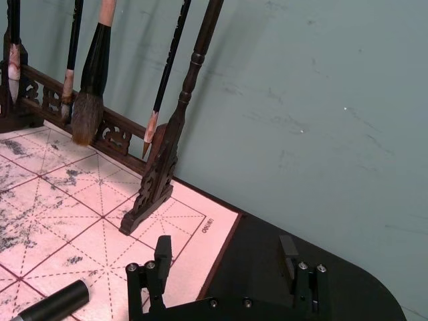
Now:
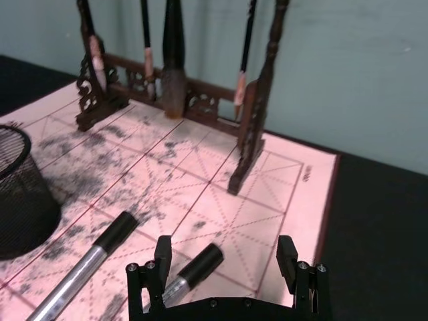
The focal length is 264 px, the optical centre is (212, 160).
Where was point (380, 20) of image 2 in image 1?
[281, 103]
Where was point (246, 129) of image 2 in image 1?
[150, 167]
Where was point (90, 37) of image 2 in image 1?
[12, 44]
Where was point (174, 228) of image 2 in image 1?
[40, 260]
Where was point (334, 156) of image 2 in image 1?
[237, 214]
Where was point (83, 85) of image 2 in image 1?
out of view
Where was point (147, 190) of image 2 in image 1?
[25, 213]
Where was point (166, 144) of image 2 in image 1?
[68, 171]
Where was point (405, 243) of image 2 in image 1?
[282, 304]
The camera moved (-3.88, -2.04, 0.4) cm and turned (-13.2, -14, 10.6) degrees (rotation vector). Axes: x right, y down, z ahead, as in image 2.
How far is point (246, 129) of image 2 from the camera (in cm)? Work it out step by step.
In image 1: (150, 167)
Lens distortion: small
Without the rotation = (150, 167) rotated by (13.2, 14, -10.6) degrees = (212, 111)
Disparity in x = 212 − 246 = -34 px
Pixels from centre = 212 − 212 = 0 px
Depth = (focal length × move right − pixels from centre × move ahead) ÷ disparity = (264 × (-3.88) − 0 × 0.4) ÷ (-34) = (-1024.32 − 0) ÷ (-34) = -1024.32 ÷ (-34) = 30.1 cm
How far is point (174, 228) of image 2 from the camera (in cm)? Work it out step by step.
In image 1: (40, 260)
Lens distortion: small
Without the rotation = (40, 260) rotated by (13.2, 14, -10.6) degrees = (140, 208)
Disparity in x = 140 − 174 = -34 px
Pixels from centre = 140 − 212 = -72 px
Depth = (focal length × move right − pixels from centre × move ahead) ÷ disparity = (264 × (-3.88) − (-72) × 0.4) ÷ (-34) = (-1024.32 − (-28.8)) ÷ (-34) = -995.52 ÷ (-34) = 29.3 cm
